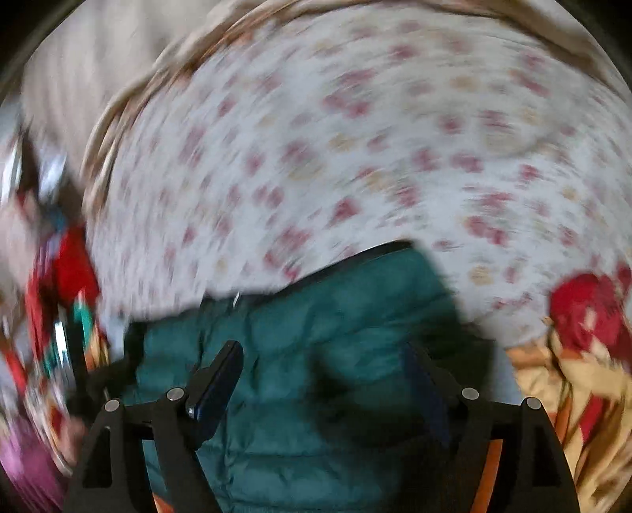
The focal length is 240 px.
Operator: Which is closer to where the photo was taken from, pixel (291, 175) or pixel (198, 289)?
Robot: pixel (291, 175)
Operator: Say how far pixel (179, 130) is from pixel (217, 190). Give it in centimetres.
Robot: 14.9cm
Operator: I'm trying to tell which is farther from the camera, pixel (435, 274) or pixel (260, 272).
Robot: pixel (260, 272)
Operator: camera to pixel (217, 190) distance pls
Give it in centimetres.
Robot: 31.7cm
